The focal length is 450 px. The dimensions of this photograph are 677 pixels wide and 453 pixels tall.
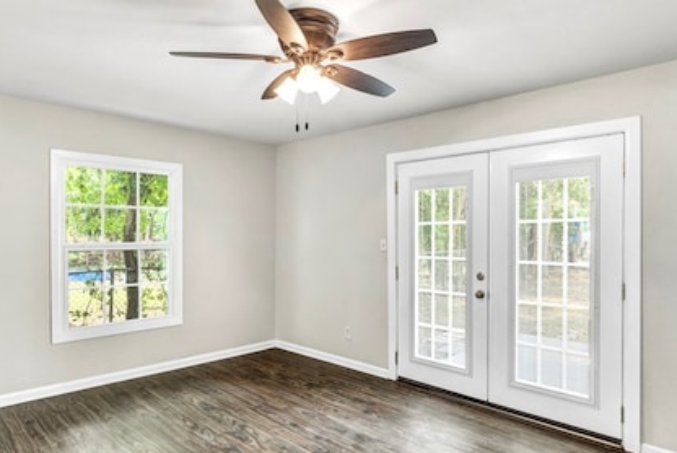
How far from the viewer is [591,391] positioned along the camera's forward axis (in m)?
3.06

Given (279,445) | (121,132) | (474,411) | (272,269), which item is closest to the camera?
(279,445)

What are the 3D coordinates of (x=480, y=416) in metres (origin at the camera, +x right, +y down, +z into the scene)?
(1.07, 1.43, 3.39)

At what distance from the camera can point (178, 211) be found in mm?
4573

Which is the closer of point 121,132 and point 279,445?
point 279,445

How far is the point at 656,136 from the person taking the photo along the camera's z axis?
286cm

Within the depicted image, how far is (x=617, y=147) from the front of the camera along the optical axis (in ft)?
9.85

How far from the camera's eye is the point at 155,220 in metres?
4.49

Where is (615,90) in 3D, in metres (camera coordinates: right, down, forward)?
(1.79, -0.87, 3.02)

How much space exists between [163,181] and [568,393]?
13.0 feet

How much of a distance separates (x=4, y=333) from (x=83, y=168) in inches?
59.0

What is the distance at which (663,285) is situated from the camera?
2.82 meters

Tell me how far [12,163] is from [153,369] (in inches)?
86.2

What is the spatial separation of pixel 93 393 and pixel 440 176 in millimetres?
3494

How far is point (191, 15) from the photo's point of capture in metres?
2.22

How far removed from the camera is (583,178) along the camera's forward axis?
10.3 feet

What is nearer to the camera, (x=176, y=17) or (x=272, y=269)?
(x=176, y=17)

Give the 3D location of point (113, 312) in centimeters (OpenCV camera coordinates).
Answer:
(-212, 81, 417)

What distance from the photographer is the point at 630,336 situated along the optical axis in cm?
290

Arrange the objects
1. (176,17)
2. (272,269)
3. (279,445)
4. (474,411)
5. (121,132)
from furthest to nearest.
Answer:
(272,269), (121,132), (474,411), (279,445), (176,17)

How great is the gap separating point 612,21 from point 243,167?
3.74m

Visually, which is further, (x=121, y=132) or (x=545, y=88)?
(x=121, y=132)

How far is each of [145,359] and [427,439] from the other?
279 cm
